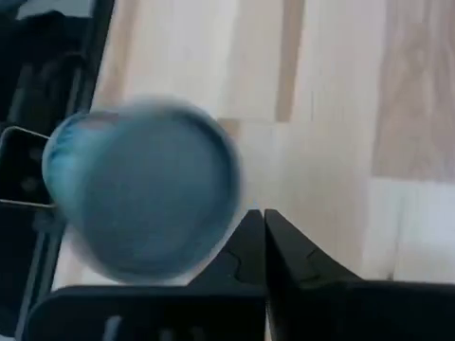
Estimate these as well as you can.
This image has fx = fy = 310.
* **the dark block at pixel (11, 166) lateral offset from jaws:** 0.132 meters left
* **forward distance from fingertips along the gripper's pointing direction to the dark block at pixel (11, 166):** 0.064 meters
